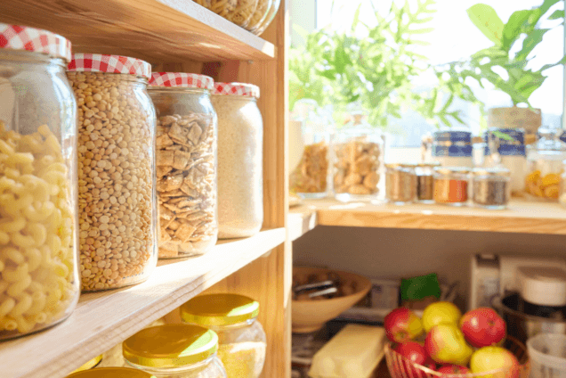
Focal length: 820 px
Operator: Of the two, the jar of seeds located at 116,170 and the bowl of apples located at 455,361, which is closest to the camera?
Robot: The jar of seeds is closest.
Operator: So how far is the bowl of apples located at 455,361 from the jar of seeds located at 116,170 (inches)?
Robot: I'd say 36.5in.
